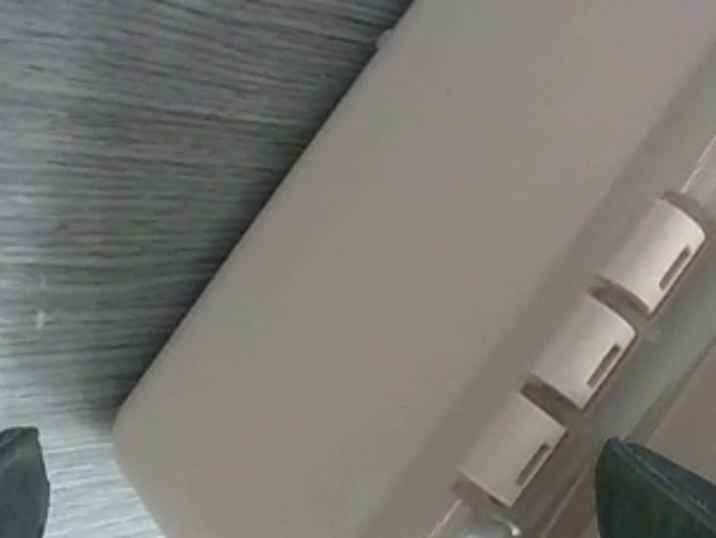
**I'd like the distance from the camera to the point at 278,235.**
8.9 in

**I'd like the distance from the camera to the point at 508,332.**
6.8 in

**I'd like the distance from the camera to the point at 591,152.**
7.1 in

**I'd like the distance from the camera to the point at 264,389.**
8.0 in

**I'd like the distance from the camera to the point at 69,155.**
7.8 in

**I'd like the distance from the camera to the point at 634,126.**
7.0 in

